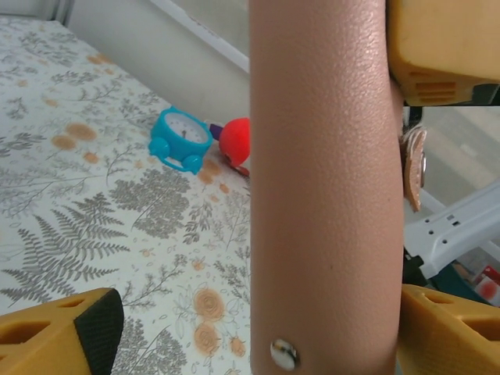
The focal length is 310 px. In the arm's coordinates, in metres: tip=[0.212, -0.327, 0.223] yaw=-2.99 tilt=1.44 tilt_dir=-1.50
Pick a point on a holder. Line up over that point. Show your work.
Holder: pixel (320, 188)
Going straight down, the gripper lands at: (252, 302)
Gap right in the picture ≈ -0.017 m, ignoring height (the point only appears right of the landing spot because of the viewpoint)
Gap up in the picture ≈ -0.014 m, ignoring height (the point only appears above the landing spot because of the viewpoint)
Picture right, in the arm's axes = (cos(yaw), sin(yaw)) = (cos(-2.99), sin(-2.99)) = (-0.989, -0.151)
Picture up, in the arm's axes = (-sin(yaw), cos(yaw)) = (0.151, -0.989)
Move = gap right × picture right + gap up × picture up = -0.017 × (-0.989, -0.151) + (-0.014) × (0.151, -0.989) = (0.015, 0.016) m
Target = tip + move = (0.212, -0.327) + (0.015, 0.016) = (0.227, -0.311) m
Distance to move = √(0.015² + 0.016²) = 0.022 m
Already lined up (within 0.02 m)? 0.022 ≥ 0.02, so no
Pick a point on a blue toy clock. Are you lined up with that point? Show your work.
Blue toy clock: pixel (181, 138)
Going straight down, the gripper lands at: (252, 302)
Gap right in the picture ≈ -0.026 m
Gap up in the picture ≈ 0.409 m
Picture right, in the arm's axes = (cos(yaw), sin(yaw)) = (cos(-2.99), sin(-2.99)) = (-0.989, -0.151)
Picture up, in the arm's axes = (-sin(yaw), cos(yaw)) = (0.151, -0.989)
Move = gap right × picture right + gap up × picture up = -0.026 × (-0.989, -0.151) + 0.409 × (0.151, -0.989) = (0.087, -0.401) m
Target = tip + move = (0.212, -0.327) + (0.087, -0.401) = (0.299, -0.728) m
Distance to move = √(0.087² + (-0.401)²) = 0.410 m
Lined up (within 0.02 m)? 0.410 ≥ 0.02, so no
